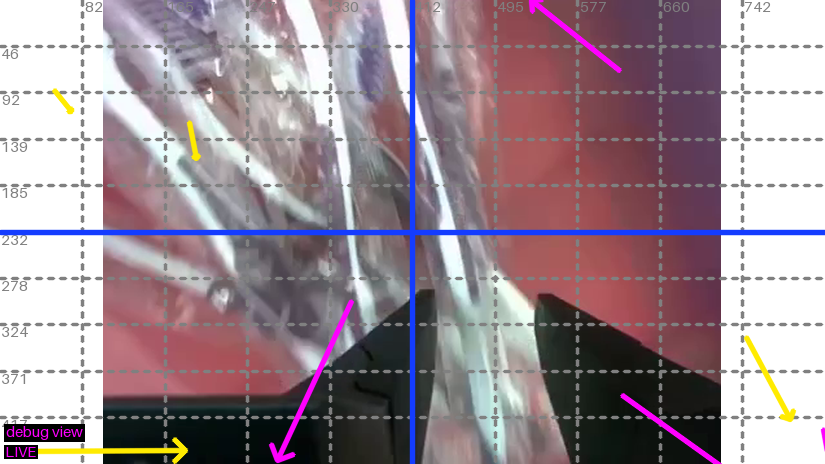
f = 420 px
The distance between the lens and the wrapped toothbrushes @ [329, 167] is thirteen centimetres.
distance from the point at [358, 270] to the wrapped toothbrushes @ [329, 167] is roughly three centimetres
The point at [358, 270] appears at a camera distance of fourteen centimetres.
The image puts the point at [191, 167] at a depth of twelve centimetres.
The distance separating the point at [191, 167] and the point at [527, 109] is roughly eleven centimetres.
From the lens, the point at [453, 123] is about thirteen centimetres away.
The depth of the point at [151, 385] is thirteen centimetres.
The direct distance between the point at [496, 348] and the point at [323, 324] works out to six centimetres.
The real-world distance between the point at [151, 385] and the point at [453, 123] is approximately twelve centimetres.
